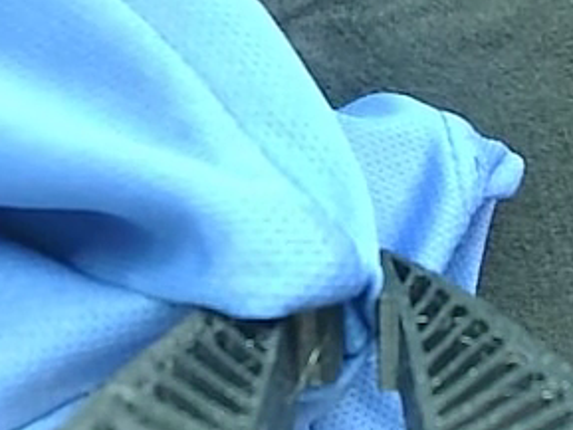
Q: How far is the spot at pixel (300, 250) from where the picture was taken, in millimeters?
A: 116 mm
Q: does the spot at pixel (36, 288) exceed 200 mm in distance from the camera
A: no
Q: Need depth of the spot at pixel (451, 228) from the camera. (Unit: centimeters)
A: 13.8 cm
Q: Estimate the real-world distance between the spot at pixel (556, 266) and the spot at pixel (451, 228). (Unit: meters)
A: 0.053 m
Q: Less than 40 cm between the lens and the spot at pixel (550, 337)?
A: yes
